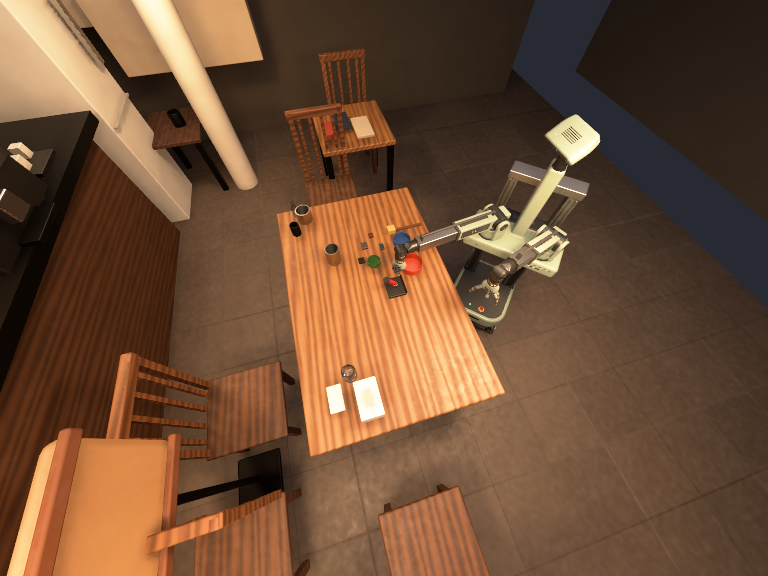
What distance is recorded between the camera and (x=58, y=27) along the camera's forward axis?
1.96m

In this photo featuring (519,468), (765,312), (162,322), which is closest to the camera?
(519,468)

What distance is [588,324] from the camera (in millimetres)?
2530

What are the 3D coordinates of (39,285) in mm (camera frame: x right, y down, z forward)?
(-1755, -13, 1418)

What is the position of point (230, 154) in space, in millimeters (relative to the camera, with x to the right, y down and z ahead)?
(-1649, -1434, 2991)

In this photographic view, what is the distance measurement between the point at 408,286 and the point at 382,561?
1.74 meters

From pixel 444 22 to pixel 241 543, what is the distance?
17.508 feet

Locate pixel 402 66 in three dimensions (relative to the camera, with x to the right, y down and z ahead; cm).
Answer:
(25.2, -302.2, 379.9)

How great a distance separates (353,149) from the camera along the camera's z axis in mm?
2591

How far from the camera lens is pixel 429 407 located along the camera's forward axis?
1.49 metres

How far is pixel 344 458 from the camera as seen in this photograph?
202.1cm

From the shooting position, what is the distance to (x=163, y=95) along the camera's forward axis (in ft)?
10.97

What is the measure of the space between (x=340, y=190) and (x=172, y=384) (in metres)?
2.06

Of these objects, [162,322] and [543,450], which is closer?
[543,450]

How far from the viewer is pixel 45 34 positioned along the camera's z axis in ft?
6.03

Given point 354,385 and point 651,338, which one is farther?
point 651,338

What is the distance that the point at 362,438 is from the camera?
1.42m

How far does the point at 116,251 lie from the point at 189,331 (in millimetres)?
822

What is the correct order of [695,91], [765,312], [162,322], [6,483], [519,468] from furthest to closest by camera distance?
[695,91] > [765,312] > [162,322] > [519,468] > [6,483]

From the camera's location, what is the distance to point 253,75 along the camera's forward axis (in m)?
3.42

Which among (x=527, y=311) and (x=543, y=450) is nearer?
(x=543, y=450)

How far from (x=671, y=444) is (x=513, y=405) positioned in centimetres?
114.1

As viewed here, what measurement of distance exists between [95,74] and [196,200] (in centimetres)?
127.6
